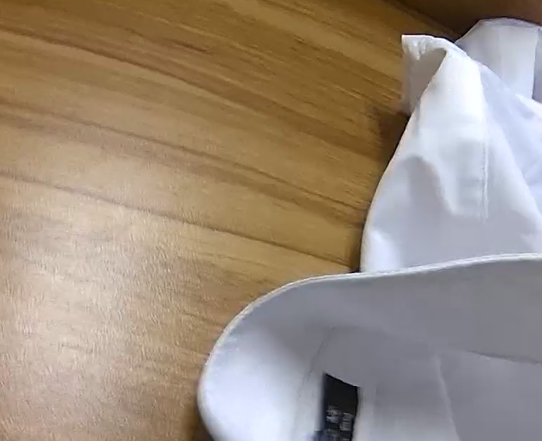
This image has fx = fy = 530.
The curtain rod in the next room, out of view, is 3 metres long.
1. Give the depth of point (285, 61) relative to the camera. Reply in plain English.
I'd estimate 0.275 metres.
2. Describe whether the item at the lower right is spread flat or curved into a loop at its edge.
Its edge is curved round into a loop rather than spread flat.
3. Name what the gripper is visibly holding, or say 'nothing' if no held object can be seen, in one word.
Nothing
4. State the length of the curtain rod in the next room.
The curtain rod is 3 metres long.
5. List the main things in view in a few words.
White garment, dark label, wood-grain surface
